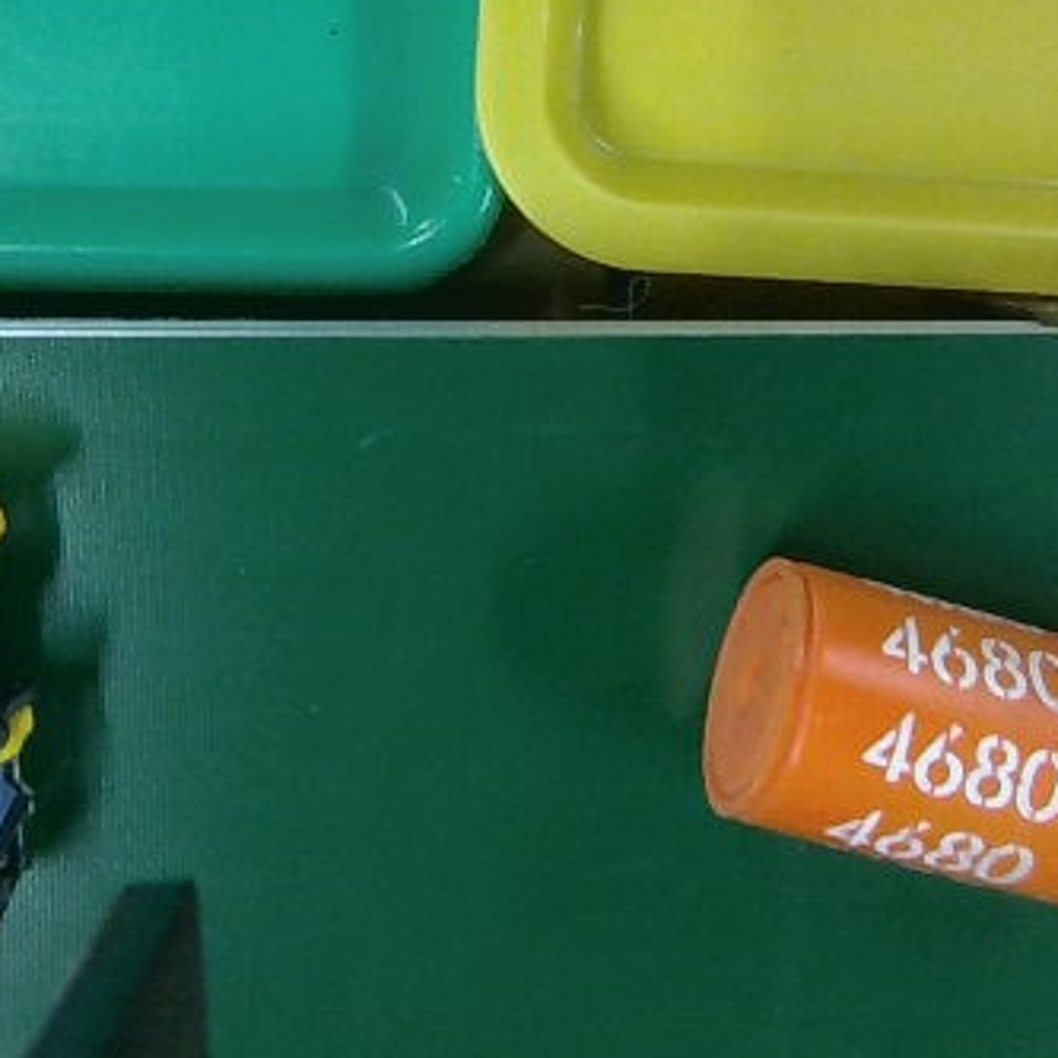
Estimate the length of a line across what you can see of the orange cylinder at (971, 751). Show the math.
Physical size ≈ 4.4 cm
Opposite edges: (939, 871), (1007, 620)
Size in pixels = √((1007 − 939)² + (871 − 620)²) = 260 px
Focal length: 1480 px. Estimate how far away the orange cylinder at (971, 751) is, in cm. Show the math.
Depth = focal length × physical size ÷ size in pixels = 1480 × 4.4 ÷ 260 = 25.0 cm
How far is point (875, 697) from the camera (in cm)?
24.0
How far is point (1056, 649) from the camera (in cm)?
25.9
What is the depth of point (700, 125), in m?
0.331
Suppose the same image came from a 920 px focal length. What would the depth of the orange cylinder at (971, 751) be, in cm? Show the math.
Depth = focal length × physical size ÷ size in pixels = 920 × 4.4 ÷ 260 = 15.6 cm
